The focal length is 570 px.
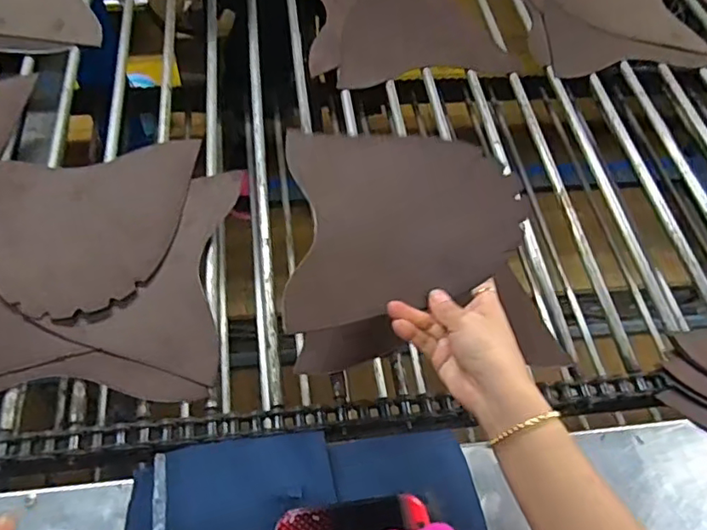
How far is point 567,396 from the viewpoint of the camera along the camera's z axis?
53.4 cm

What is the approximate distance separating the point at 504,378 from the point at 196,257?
12.74 inches

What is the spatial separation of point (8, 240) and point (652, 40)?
87.0cm

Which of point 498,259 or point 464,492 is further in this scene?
point 498,259

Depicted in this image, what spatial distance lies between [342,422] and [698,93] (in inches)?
26.56

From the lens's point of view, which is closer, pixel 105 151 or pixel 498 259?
pixel 498 259

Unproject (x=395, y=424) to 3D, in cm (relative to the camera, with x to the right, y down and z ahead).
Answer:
(3.7, 14.3, 50.7)

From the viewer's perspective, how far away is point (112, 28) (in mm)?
784

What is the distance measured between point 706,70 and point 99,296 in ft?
2.77

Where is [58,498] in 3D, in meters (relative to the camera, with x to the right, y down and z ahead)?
(-0.226, 0.179, 0.425)

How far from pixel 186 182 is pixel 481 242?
1.100 ft

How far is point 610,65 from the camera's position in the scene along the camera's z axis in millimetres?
825

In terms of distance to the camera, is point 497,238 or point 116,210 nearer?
point 497,238

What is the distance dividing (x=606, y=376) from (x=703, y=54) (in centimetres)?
55.1

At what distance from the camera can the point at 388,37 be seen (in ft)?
2.66

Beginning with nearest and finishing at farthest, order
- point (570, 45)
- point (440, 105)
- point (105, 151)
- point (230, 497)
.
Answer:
point (230, 497) → point (105, 151) → point (440, 105) → point (570, 45)

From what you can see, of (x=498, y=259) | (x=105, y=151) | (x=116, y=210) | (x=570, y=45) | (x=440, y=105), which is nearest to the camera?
(x=498, y=259)

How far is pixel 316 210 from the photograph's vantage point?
0.55 m

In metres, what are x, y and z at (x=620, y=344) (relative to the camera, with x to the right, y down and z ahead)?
(0.265, 0.080, 0.569)

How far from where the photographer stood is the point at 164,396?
50.0 cm

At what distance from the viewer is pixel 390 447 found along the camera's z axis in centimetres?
46.4

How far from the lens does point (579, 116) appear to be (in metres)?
0.75

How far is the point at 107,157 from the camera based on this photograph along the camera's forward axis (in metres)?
0.67
